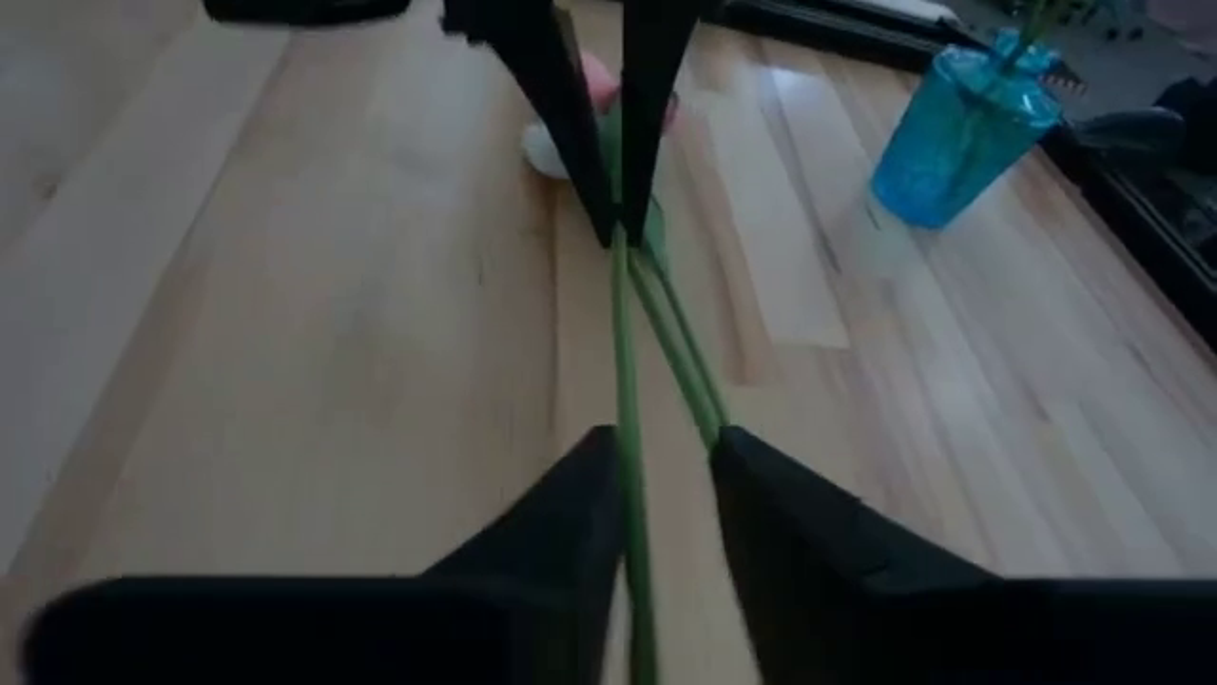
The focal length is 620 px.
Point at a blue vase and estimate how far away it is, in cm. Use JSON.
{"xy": [982, 111], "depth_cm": 30.7}
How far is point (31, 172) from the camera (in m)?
0.224
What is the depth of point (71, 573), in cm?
15.2
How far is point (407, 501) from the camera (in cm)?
18.5
